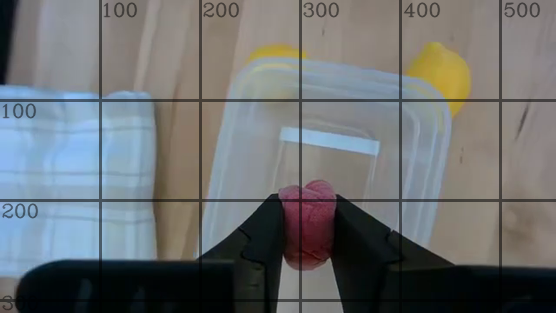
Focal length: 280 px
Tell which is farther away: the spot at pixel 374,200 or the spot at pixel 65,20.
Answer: spot at pixel 65,20
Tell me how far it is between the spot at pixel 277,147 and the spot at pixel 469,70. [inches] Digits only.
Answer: 6.3
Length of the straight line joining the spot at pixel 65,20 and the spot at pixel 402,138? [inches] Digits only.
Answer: 12.9
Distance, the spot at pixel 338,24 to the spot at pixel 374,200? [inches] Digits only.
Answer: 5.7
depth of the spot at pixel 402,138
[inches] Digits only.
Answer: 8.7
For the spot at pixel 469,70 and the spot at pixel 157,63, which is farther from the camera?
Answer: spot at pixel 157,63
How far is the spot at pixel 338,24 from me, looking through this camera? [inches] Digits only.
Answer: 9.0
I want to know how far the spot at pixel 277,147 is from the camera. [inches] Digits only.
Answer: 9.3
